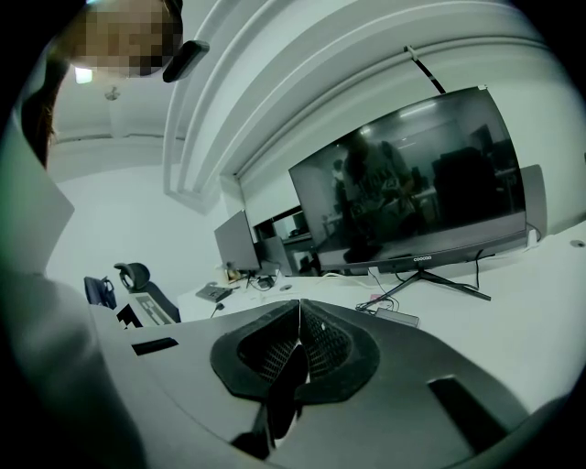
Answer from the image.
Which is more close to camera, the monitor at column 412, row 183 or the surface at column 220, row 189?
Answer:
The monitor at column 412, row 183 is closer to the camera.
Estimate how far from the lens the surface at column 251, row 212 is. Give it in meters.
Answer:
Estimated at 1.308 meters.
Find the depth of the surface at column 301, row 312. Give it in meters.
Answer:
Somewhere near 0.097 meters.
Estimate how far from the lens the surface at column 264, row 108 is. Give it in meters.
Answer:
Estimated at 0.675 meters.
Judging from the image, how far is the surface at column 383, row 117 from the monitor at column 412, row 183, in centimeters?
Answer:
The distance is about 16.8 centimeters.
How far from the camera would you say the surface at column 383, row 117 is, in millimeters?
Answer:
Its depth is about 233 millimeters.
